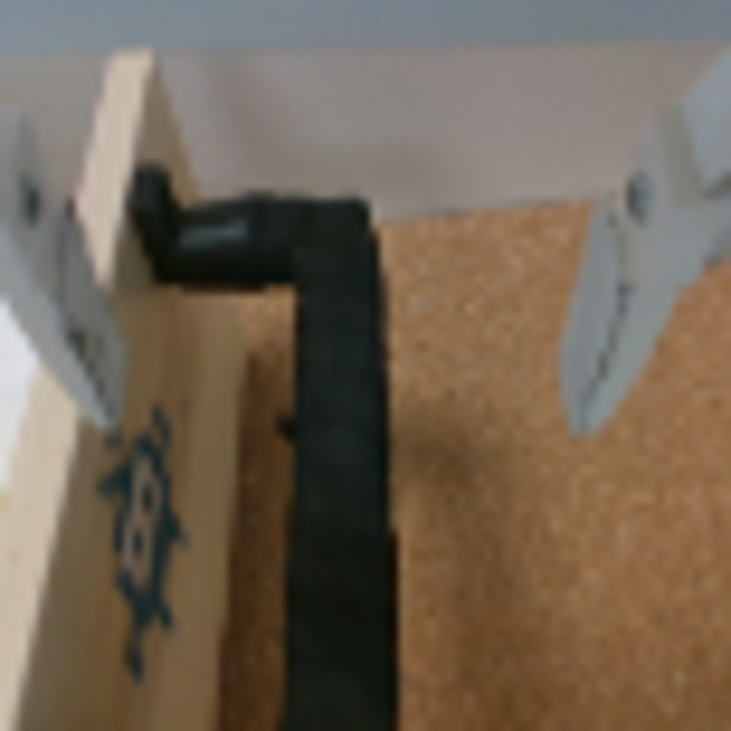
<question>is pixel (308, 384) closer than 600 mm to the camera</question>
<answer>Yes</answer>
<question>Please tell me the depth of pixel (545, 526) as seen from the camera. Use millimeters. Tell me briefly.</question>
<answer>426 mm or so.</answer>
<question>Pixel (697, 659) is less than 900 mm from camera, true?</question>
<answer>Yes</answer>
